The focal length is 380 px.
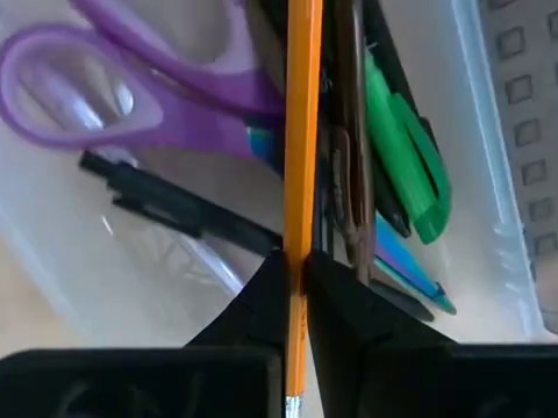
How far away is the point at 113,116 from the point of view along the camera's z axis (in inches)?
4.60

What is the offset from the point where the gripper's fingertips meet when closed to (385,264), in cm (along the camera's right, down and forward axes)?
(3.2, 0.3, 3.3)

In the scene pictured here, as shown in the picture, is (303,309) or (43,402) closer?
(43,402)

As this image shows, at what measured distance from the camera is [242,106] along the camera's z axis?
117 mm

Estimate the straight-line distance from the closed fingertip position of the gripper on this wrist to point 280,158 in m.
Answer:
0.038

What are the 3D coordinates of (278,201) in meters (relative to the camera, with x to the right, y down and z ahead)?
(0.000, -0.003, 0.138)

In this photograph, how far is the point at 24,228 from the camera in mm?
132

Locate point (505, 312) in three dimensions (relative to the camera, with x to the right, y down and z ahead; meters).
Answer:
(0.102, 0.047, 0.172)

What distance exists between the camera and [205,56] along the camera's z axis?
0.398 ft

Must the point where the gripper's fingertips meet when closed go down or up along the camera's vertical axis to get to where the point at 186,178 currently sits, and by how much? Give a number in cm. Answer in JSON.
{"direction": "up", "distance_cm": 2.9}

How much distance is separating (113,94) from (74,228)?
5.2 cm

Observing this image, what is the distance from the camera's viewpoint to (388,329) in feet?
0.209

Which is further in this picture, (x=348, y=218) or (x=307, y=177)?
(x=348, y=218)

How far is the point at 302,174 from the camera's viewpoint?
9.3cm

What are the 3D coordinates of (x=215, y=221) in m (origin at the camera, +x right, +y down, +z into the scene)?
(-0.021, 0.004, 0.125)

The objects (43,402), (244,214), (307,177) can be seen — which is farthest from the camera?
(244,214)

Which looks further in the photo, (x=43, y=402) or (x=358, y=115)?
(x=358, y=115)

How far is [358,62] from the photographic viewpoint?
0.360ft

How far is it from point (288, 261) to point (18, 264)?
0.347ft

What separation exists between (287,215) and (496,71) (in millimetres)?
101

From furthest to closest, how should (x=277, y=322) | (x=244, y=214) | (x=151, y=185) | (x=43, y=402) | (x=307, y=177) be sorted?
1. (x=244, y=214)
2. (x=151, y=185)
3. (x=307, y=177)
4. (x=277, y=322)
5. (x=43, y=402)

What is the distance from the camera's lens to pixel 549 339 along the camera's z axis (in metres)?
0.181

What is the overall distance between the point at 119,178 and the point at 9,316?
0.256ft

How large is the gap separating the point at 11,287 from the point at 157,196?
72 millimetres

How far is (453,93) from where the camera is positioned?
0.137 meters

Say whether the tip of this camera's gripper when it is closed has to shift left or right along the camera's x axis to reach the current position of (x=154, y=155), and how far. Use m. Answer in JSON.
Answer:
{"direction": "left", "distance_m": 0.050}

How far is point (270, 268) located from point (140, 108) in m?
0.063
